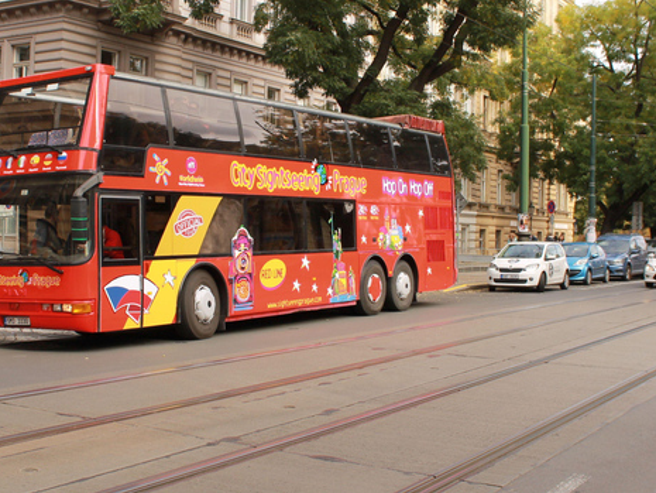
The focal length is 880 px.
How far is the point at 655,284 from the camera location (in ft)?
104

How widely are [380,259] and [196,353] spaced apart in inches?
292

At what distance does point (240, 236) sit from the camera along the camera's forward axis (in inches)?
560

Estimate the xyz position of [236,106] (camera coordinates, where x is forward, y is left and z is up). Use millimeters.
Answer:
(14271, 1500, 2283)

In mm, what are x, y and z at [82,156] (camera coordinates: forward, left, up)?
(11380, 3234, 1189)

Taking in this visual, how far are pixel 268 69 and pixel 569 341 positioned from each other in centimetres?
2443

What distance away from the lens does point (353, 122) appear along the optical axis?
17277mm

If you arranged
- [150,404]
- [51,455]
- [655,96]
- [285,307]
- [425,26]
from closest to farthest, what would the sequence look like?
1. [51,455]
2. [150,404]
3. [285,307]
4. [425,26]
5. [655,96]

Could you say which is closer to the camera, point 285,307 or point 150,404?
point 150,404

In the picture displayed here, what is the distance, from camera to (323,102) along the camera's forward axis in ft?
120

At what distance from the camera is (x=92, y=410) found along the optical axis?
24.8 feet

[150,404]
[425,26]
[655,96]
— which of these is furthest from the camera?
[655,96]

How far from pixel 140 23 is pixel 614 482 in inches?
864

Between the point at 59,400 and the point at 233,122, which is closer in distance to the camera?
the point at 59,400

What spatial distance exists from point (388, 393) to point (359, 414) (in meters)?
1.05

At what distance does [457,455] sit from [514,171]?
43443 mm

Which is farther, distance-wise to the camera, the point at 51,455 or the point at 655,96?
the point at 655,96

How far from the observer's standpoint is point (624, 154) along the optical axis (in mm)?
46885

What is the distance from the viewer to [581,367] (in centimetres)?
1061

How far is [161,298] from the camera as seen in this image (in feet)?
41.5

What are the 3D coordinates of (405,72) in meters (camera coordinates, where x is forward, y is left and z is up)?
(31.17, -2.72, 6.12)

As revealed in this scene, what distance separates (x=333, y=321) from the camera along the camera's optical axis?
54.7 ft

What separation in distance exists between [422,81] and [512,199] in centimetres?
3005
